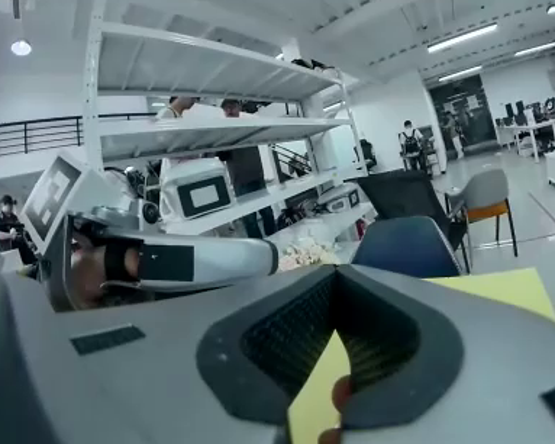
* **depth offset the spot at (x=528, y=183) relative to the spot at (x=168, y=227):** 0.88 metres
* **depth offset the spot at (x=484, y=63) relative to the spot at (x=203, y=145):** 1.01 metres
* **the spot at (x=284, y=89) depth (from camera):** 1.81 metres
* **Euclidean distance the spot at (x=203, y=145) to the spot at (x=244, y=25):** 1.44 metres
* **nearest pick (the spot at (x=244, y=25), the spot at (x=163, y=67)):** The spot at (x=163, y=67)
